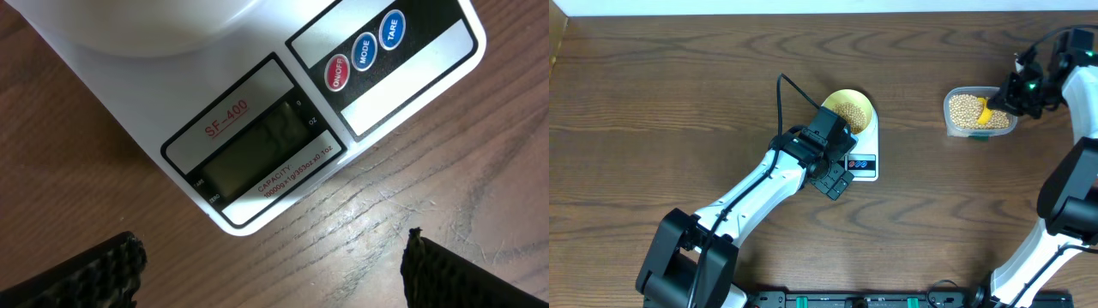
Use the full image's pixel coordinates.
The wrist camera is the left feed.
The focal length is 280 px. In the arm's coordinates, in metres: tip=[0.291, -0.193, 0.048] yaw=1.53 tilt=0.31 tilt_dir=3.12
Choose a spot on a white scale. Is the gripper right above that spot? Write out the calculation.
White scale: pixel (249, 154)
Where the gripper would land: (274, 208)
Offset right in the image ≈ -0.012 m
Offset up in the image ≈ 0.029 m
Image right, in the arm's axes = (cos(yaw), sin(yaw)) = (cos(1.53), sin(1.53)) = (0.041, 0.999)
Image up, in the arm's axes = (-sin(yaw), cos(yaw)) = (-0.999, 0.041)
Move = offset right · image right + offset up · image up = -0.012 · (0.041, 0.999) + 0.029 · (-0.999, 0.041) = (-0.029, -0.011) m
New position = tip + move = (0.291, -0.193) + (-0.029, -0.011) = (0.262, -0.204) m
Length of the move = √((-0.029)² + (-0.011)²) = 0.031 m
Lined up (within 0.02 m)? 0.031 ≥ 0.02, so no
